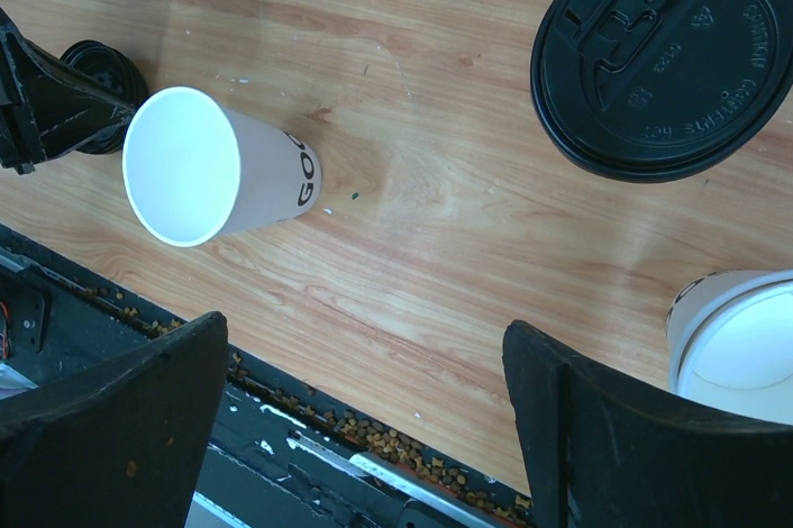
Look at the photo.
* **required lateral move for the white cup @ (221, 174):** left
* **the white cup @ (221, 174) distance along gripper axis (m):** 0.129
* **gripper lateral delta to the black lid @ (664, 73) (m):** right by 0.106
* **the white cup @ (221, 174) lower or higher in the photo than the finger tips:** higher
